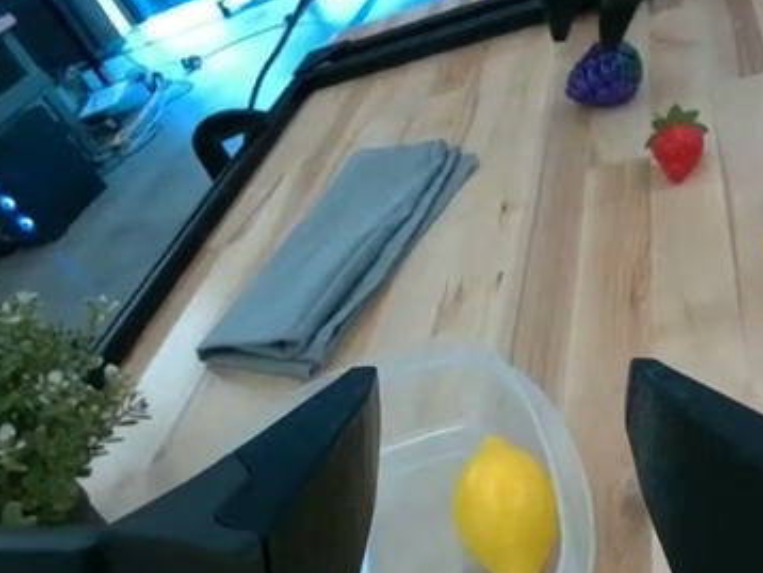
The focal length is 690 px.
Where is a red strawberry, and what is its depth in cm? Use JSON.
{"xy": [676, 139], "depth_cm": 43.7}
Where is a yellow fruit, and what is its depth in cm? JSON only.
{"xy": [506, 493], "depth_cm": 26.9}
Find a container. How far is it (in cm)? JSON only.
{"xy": [459, 397], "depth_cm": 37.9}
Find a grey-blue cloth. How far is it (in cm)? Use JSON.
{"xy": [284, 326], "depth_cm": 44.6}
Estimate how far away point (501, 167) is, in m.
0.544
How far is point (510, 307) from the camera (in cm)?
41.7
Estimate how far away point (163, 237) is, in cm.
276.0
